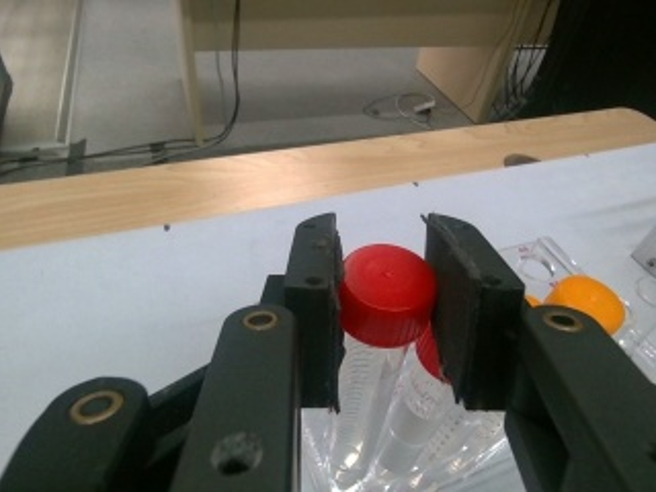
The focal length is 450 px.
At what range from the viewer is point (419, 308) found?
9.4cm

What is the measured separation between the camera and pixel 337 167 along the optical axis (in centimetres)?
41.6

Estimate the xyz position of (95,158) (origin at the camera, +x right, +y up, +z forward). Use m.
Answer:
(-0.774, 0.290, 1.488)

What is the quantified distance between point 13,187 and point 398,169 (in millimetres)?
324

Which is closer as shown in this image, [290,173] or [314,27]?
[290,173]

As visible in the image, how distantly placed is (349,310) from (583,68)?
1.533 metres

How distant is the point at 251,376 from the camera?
0.060m

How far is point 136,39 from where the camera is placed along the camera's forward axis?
223.3cm

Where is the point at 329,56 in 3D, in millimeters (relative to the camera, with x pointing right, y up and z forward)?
(7, 988, 2313)

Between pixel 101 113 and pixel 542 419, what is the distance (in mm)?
1927

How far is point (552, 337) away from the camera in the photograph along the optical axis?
6.8cm

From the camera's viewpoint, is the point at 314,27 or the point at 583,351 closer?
the point at 583,351

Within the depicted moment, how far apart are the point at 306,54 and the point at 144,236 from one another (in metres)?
2.244

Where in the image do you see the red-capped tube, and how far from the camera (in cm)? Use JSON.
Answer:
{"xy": [388, 294], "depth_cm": 9.5}

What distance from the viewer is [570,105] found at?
1373 mm

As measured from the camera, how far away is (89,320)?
25.0 cm

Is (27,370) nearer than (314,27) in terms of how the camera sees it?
Yes

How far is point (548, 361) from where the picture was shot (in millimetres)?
63
